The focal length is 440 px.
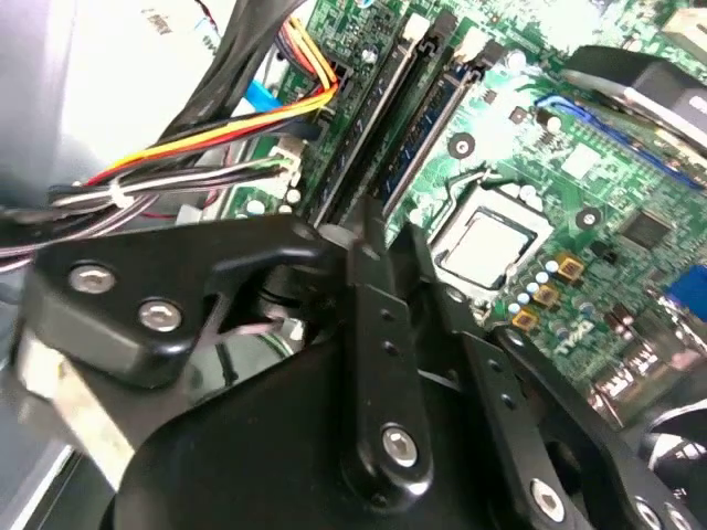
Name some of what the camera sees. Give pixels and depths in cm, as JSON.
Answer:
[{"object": "ram", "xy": [425, 126], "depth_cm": 17.6}]

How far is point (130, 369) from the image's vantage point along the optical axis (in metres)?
0.07

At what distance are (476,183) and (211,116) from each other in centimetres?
11.9

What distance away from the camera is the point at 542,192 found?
205 millimetres

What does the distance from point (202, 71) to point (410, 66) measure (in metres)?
0.08

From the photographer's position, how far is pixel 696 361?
0.686ft

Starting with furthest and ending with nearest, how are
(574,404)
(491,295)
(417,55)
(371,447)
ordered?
(491,295) → (417,55) → (574,404) → (371,447)

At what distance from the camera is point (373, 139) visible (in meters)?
0.18

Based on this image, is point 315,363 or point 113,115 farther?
point 113,115

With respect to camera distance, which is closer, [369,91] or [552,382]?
[552,382]

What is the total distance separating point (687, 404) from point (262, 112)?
226 mm

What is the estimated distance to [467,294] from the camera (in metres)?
0.23

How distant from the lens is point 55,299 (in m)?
0.07

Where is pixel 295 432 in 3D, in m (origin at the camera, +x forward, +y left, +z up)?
(0.067, 0.009, -0.026)

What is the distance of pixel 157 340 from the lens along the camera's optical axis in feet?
0.22

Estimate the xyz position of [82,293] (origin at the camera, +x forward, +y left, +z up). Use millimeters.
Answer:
(68, 43, -5)

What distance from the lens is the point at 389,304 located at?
0.323 feet

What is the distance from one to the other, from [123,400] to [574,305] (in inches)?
9.11
